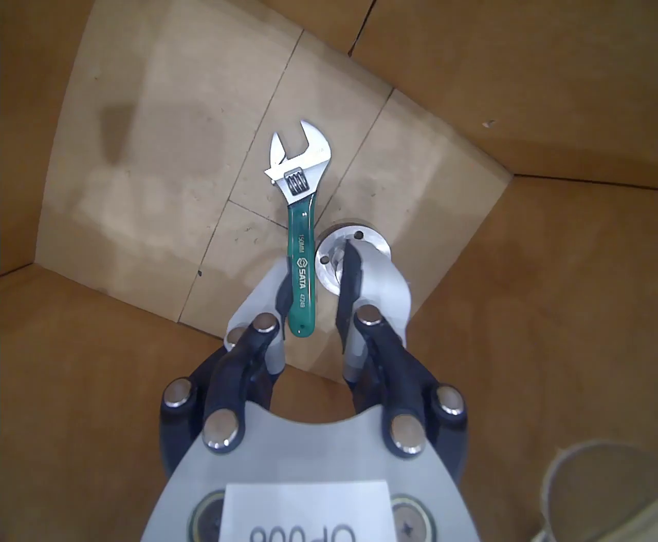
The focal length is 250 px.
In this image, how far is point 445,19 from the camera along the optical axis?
0.080m

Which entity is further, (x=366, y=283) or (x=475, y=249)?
(x=475, y=249)

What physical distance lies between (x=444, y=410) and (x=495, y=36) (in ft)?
0.397

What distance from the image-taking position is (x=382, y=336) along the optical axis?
0.265ft

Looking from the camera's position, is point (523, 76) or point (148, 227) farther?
point (148, 227)

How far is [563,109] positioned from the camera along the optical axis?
88 millimetres

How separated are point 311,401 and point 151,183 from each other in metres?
0.206

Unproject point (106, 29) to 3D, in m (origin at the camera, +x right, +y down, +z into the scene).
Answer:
(-0.127, -0.139, 0.129)

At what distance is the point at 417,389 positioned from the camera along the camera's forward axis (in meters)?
0.068

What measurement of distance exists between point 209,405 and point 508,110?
16.7 cm

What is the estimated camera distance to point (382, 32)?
0.104 m

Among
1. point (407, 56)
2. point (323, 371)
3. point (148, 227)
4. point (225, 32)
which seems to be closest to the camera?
point (407, 56)

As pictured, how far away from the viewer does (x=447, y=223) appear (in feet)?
0.606

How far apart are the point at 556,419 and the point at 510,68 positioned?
146mm

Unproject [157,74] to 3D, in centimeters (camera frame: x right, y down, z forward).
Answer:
(-9.9, -11.4, 14.0)

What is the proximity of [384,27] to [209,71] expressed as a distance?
104mm

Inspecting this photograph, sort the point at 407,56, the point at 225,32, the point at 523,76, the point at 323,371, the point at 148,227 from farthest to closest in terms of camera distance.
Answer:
the point at 323,371 → the point at 148,227 → the point at 225,32 → the point at 407,56 → the point at 523,76

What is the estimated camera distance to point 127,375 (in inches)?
5.86

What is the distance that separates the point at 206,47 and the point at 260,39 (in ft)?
0.105

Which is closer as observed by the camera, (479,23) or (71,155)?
(479,23)

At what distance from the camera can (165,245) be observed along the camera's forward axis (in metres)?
0.177

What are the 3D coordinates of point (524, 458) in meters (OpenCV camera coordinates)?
(0.092, 0.089, 0.101)

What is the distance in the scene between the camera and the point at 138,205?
0.546 ft
